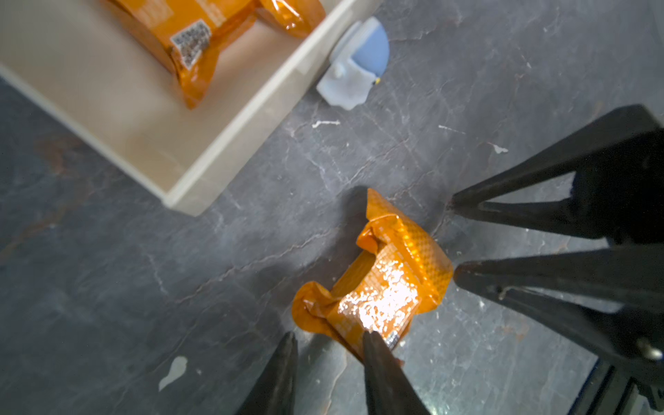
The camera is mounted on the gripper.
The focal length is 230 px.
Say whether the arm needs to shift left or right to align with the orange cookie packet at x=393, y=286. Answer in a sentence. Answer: Relative to my fingers, the orange cookie packet at x=393, y=286 is on my right.
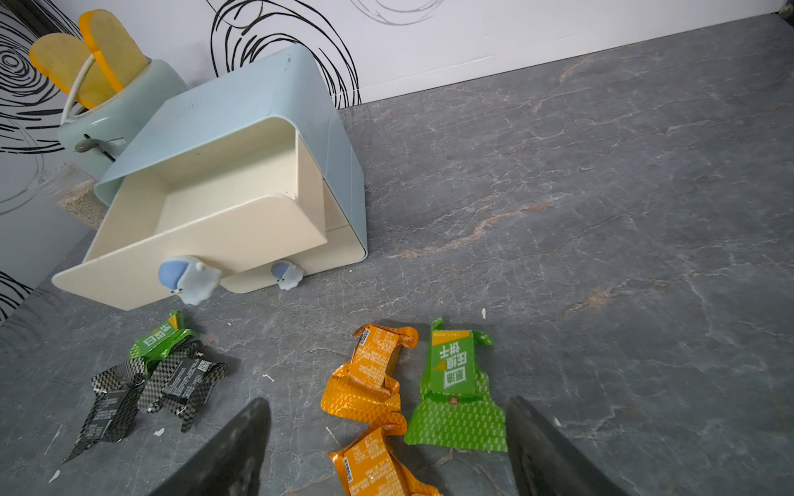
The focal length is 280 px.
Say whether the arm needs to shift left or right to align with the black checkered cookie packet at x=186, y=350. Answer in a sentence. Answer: Relative to my fingers, the black checkered cookie packet at x=186, y=350 is on my left.
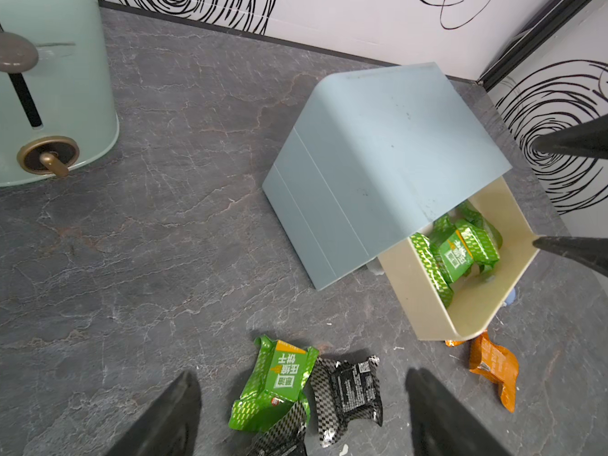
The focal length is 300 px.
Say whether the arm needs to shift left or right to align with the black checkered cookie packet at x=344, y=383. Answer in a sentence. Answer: Relative to my fingers, the black checkered cookie packet at x=344, y=383 is on my right.
